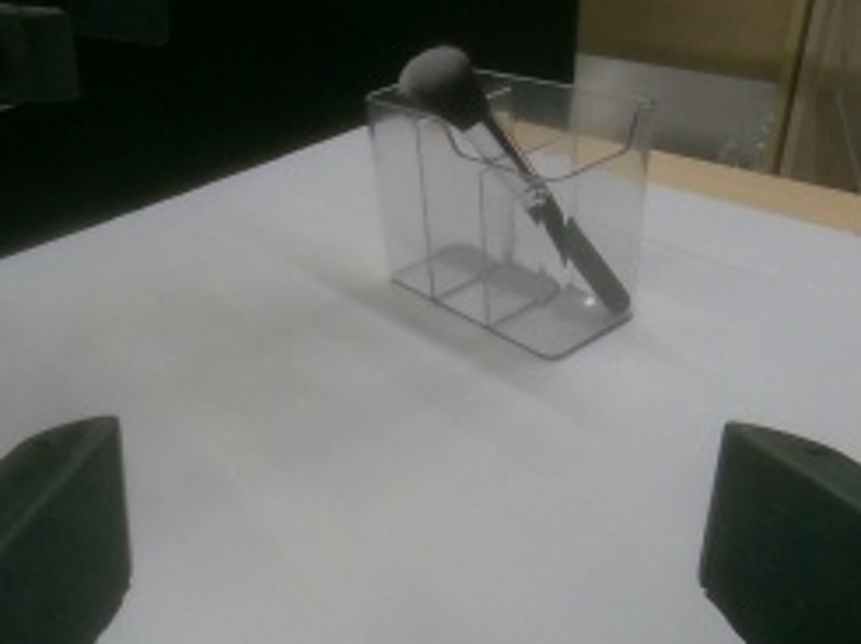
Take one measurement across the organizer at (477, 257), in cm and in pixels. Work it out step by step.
Actual size ≈ 12.7 cm
Edge pixels: (383, 202), (641, 226)
Size in the image = √((641 - 383)² + (226 - 202)²) = 259 px
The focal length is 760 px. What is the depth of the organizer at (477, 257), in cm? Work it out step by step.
Depth = focal length · actual size / size in the image = 760 · 12.7 / 259 = 37.3 cm
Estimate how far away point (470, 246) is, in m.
0.357
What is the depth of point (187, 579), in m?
0.274
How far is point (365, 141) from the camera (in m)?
0.620
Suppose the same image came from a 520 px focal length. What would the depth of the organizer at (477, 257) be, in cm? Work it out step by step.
Depth = focal length · actual size / size in the image = 520 · 12.7 / 259 = 25.5 cm
